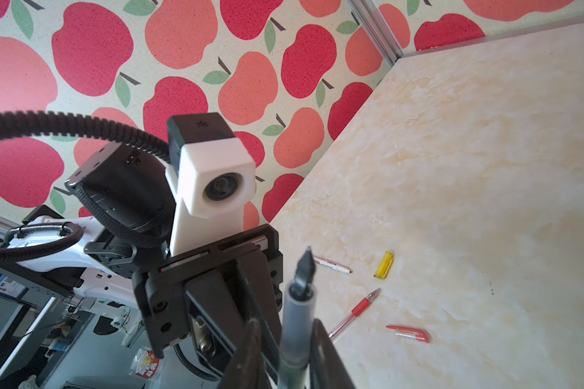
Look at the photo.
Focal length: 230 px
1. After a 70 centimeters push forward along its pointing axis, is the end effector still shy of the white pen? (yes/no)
No
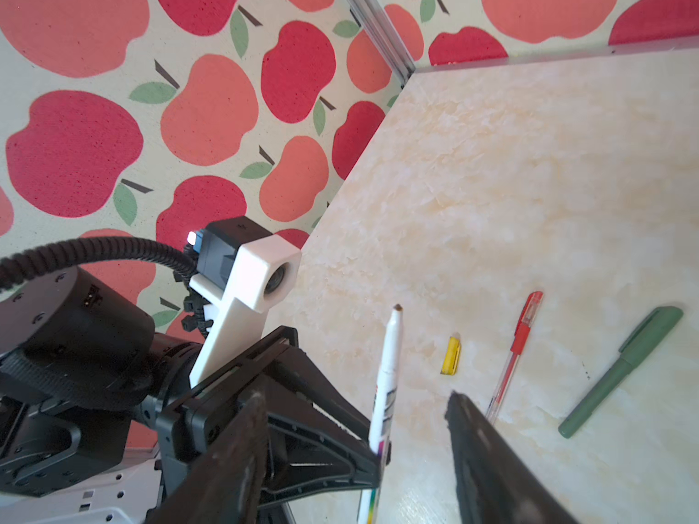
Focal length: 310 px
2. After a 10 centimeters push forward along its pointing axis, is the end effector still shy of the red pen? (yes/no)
Yes
